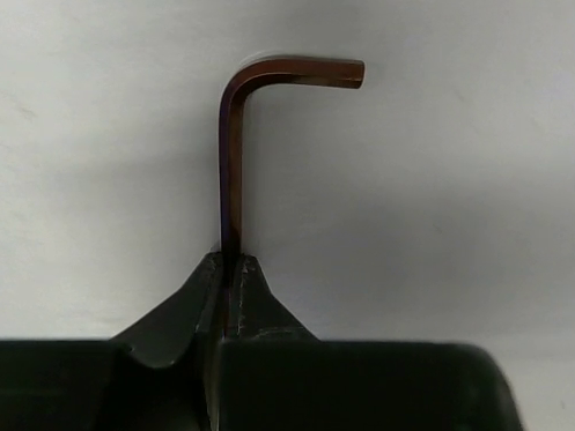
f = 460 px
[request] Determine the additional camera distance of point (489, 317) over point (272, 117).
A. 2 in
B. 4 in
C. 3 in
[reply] A
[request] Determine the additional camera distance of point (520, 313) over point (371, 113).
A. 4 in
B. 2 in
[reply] B
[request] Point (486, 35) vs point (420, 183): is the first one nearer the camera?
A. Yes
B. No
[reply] A
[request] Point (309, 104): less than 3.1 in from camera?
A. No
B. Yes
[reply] A
